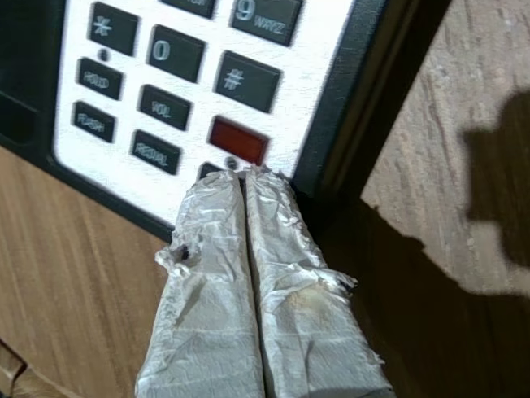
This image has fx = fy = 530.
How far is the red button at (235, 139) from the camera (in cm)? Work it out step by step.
Actual size ≈ 1.4 cm
Edge pixels: (212, 128), (264, 153)
Apparent size = sqrt((264 - 212)^2 + (153 - 128)^2) = 58 px
Depth = focal length * actual size / apparent size = 530 * 1.4 / 58 = 12.8 cm
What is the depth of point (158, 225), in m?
0.145
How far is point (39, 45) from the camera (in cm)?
16.1
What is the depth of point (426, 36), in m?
0.127
